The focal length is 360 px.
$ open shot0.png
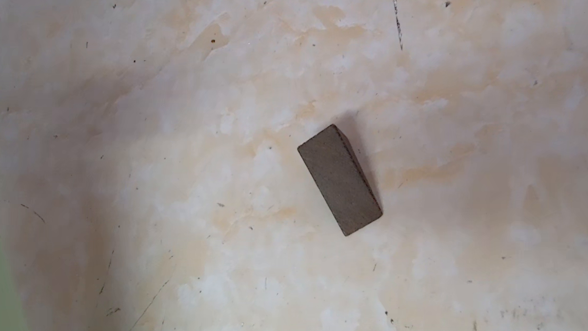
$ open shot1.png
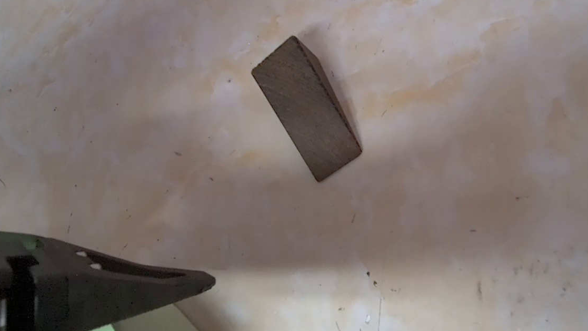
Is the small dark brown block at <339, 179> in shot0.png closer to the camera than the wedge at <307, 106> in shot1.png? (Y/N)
N
